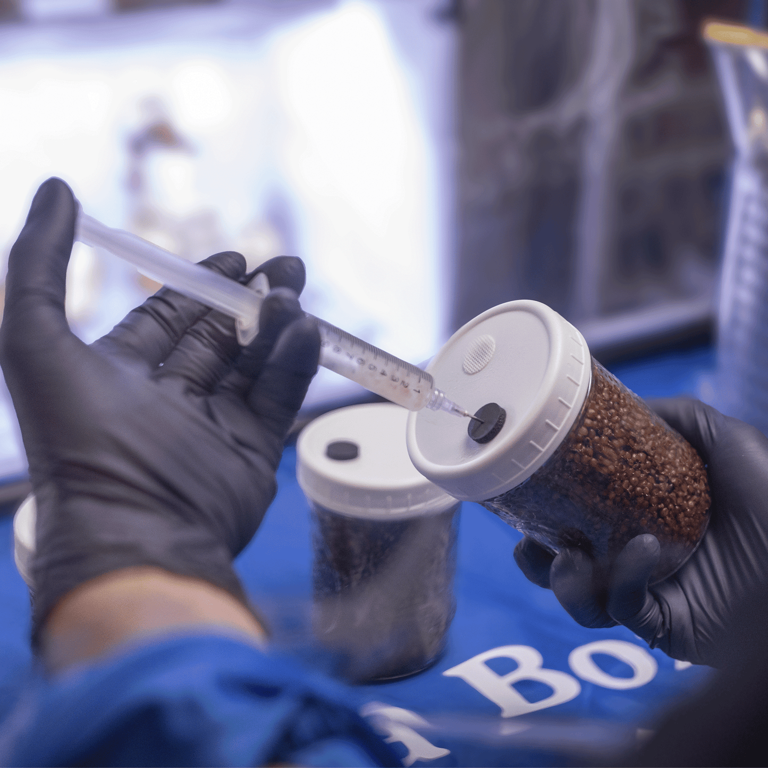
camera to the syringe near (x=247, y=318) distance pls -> roughly 463 mm
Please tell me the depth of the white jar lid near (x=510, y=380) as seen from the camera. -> roughly 450 mm
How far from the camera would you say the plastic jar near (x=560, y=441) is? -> roughly 428 mm
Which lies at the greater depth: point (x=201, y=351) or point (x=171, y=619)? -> point (x=201, y=351)
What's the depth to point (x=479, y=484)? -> roughly 434 mm
